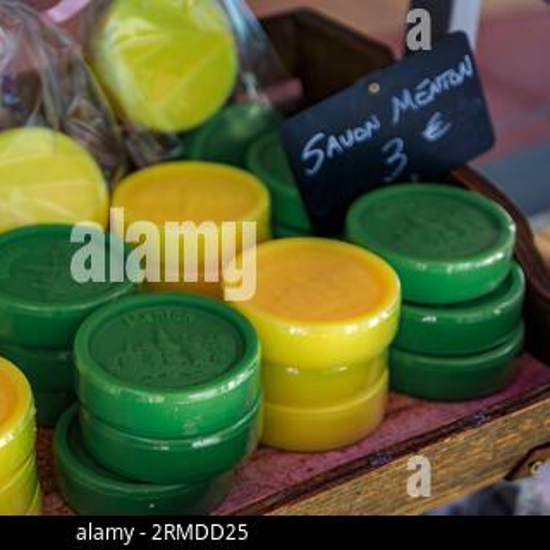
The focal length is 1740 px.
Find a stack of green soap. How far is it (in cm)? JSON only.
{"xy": [158, 406], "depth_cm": 62.0}
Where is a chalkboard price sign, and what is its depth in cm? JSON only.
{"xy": [389, 131], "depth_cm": 75.7}
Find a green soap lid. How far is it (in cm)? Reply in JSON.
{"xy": [167, 365], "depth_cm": 64.0}
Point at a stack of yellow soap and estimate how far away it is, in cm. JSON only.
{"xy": [322, 341], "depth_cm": 66.4}
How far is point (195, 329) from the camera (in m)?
0.67
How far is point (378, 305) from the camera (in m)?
0.68
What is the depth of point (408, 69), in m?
0.75
